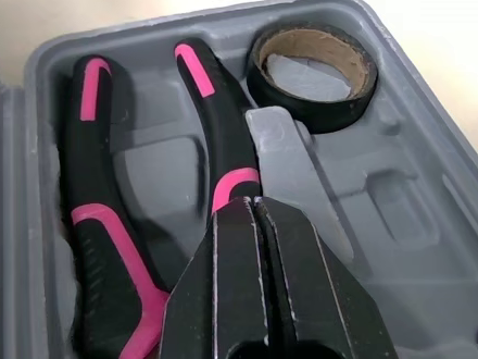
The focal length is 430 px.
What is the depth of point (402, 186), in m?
0.119
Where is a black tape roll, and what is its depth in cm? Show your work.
Position in the image: (315, 75)
Edge pixels: (254, 44), (368, 103)
Span in pixels = sqrt((368 - 254)**2 + (103 - 44)**2) = 128 px
Real span ~ 4.0 cm
Depth = focal length * real span / span in pixels = 430 * 4.0 / 128 = 13.4 cm
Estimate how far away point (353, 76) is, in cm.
13.4
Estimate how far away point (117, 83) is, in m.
0.136
